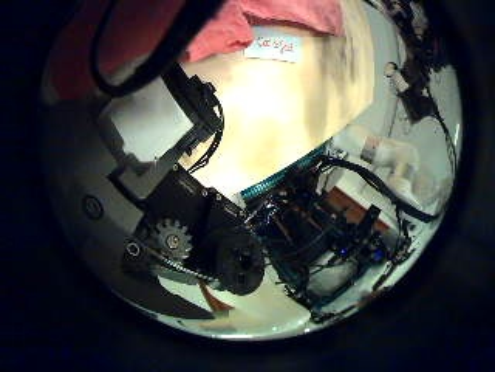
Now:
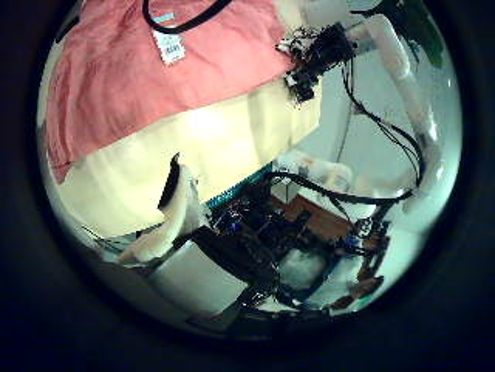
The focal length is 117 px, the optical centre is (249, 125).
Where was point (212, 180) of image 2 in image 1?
[254, 157]
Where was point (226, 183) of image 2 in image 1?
[274, 164]
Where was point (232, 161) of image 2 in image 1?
[287, 128]
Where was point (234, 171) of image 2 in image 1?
[288, 145]
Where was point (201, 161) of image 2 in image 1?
[239, 120]
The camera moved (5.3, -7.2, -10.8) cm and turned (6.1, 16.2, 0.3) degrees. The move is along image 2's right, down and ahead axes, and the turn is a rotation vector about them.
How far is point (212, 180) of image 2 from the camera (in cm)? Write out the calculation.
In image 1: (254, 157)
Lens distortion: small
With the camera's turn undone = (254, 157) rotated by (-6.1, -16.2, -0.3) degrees = (220, 172)
Disparity in x = 220 - 212 = 8 px, too small to triangulate
Estimated depth ~ 27.3 cm
